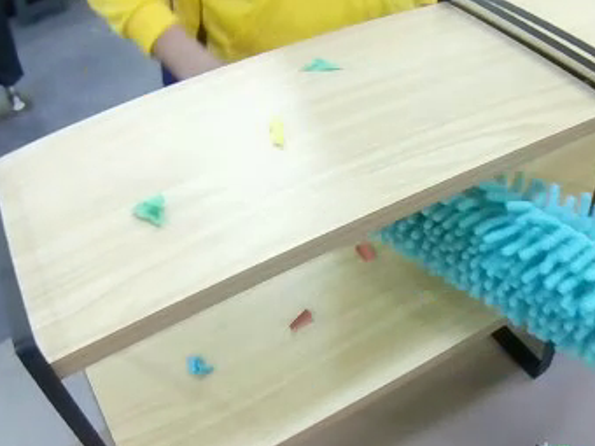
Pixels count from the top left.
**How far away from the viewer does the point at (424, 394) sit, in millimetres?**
The distance from the camera to the point at (424, 394) is 632 mm.

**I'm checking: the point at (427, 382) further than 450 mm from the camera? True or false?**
true

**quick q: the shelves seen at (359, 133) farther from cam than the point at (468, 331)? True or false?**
false

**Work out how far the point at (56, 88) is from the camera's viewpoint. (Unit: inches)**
Looking through the camera, the point at (56, 88) is about 115.2 in away.

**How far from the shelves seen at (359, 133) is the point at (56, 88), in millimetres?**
As the crow flies, the point at (56, 88) to the shelves seen at (359, 133) is 2880 mm.

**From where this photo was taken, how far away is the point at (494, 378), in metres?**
The distance from the camera to the point at (494, 378) is 0.637 m.

